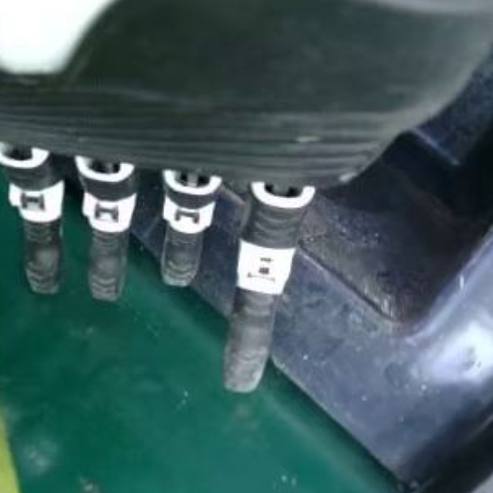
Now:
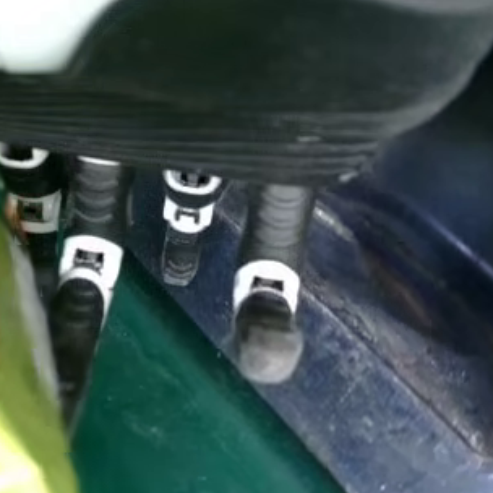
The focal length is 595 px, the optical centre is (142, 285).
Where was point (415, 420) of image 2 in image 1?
[328, 294]
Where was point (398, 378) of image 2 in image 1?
[308, 255]
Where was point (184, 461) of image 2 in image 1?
[120, 357]
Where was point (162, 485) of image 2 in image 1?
[104, 383]
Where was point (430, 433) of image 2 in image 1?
[343, 305]
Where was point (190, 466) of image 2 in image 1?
[127, 360]
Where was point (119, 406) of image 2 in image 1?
[53, 316]
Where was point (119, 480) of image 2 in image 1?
[64, 387]
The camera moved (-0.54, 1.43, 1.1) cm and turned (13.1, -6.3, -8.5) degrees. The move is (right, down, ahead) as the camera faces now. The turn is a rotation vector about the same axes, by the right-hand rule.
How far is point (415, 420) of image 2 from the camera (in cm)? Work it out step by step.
Same point in image 1: (328, 294)
Lens distortion: too large to triangulate
Depth ≈ 16.6 cm
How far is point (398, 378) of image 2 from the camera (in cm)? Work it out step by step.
Same point in image 1: (308, 255)
Lens distortion: too large to triangulate
Depth ≈ 17.3 cm
